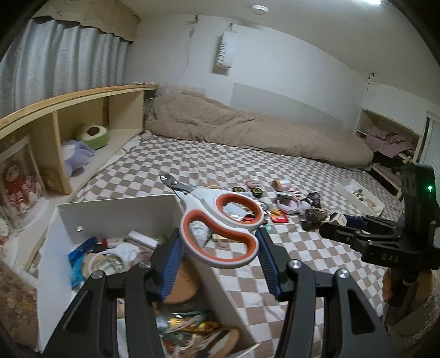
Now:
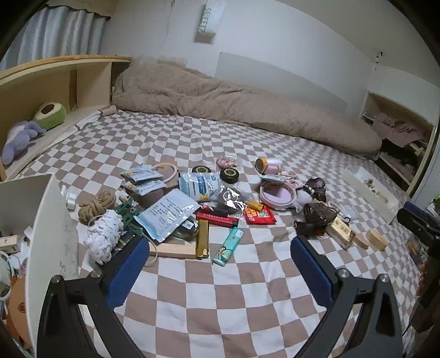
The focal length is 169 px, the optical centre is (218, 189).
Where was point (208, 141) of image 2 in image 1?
[235, 166]
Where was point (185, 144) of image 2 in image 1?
[220, 170]
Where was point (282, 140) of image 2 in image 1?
[288, 162]
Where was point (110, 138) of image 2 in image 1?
[161, 163]
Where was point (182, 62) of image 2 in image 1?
[202, 92]
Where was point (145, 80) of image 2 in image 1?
[176, 110]
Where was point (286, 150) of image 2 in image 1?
[292, 170]
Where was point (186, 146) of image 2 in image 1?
[221, 171]
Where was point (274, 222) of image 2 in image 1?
[288, 221]
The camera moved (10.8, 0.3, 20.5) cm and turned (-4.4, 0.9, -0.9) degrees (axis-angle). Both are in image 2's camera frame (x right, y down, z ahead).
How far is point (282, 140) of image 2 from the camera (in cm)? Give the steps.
Same point in image 1: (288, 162)
Lens distortion: too large to triangulate
Depth ≈ 79.0 cm
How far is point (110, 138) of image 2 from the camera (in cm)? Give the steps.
Same point in image 1: (161, 163)
Lens distortion: too large to triangulate
Depth ≈ 46.3 cm
